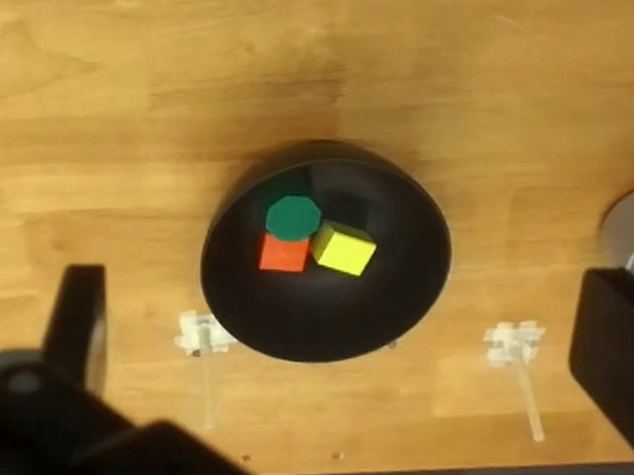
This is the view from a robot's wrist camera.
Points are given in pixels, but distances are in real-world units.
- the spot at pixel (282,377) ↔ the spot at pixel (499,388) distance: 185 millimetres
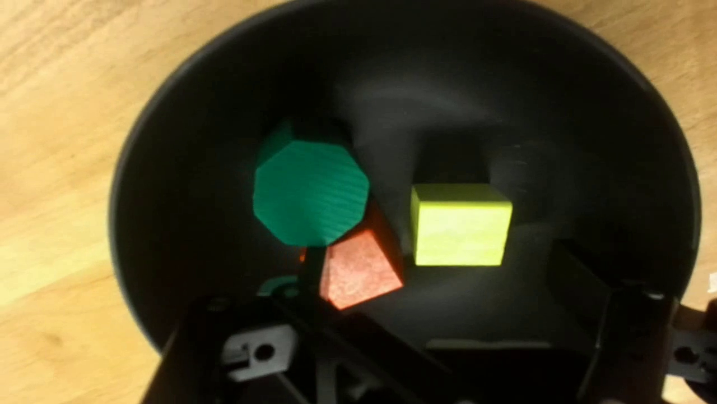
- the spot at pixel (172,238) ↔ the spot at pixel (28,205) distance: 100 millimetres
